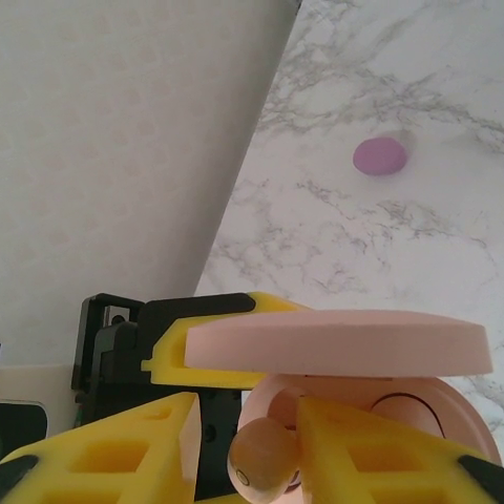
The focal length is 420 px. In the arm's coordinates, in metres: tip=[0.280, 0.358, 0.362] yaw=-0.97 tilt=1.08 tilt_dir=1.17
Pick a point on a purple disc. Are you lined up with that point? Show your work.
Purple disc: at (378, 156)
Going straight down, the gripper lands at: (261, 412)
Error right in the picture ≈ -0.108 m (as if seen from straight overhead; perspective puts the point's pixel right of the landing spot)
Error up in the picture ≈ 0.283 m
Picture right, in the arm's axes = (cos(yaw), sin(yaw)) = (cos(-0.97), sin(-0.97)) = (0.565, -0.825)
Picture up, in the arm's axes = (-sin(yaw), cos(yaw)) = (0.825, 0.565)
Move = error right × picture right + error up × picture up = -0.108 × (0.565, -0.825) + 0.283 × (0.825, 0.565) = (0.172, 0.249) m
New position = tip + move = (0.280, 0.358) + (0.172, 0.249) = (0.452, 0.607) m
Distance to move = √(0.172² + 0.249²) = 0.303 m
Lined up (within 0.02 m)? 0.303 ≥ 0.02, so no
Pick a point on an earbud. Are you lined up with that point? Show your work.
Earbud: at (264, 448)
Going straight down, the gripper lands at: (261, 412)
Error right in the picture ≈ 0.004 m
Error up in the picture ≈ -0.007 m
Picture right, in the arm's axes = (cos(yaw), sin(yaw)) = (cos(-0.97), sin(-0.97)) = (0.565, -0.825)
Picture up, in the arm's axes = (-sin(yaw), cos(yaw)) = (0.825, 0.565)
Move = error right × picture right + error up × picture up = 0.004 × (0.565, -0.825) + (-0.007) × (0.825, 0.565) = (-0.004, -0.007) m
New position = tip + move = (0.280, 0.358) + (-0.004, -0.007) = (0.276, 0.351) m
Distance to move = √((-0.004)² + (-0.007)²) = 0.008 m
Lined up (within 0.02 m)? 0.008 < 0.02, so yes
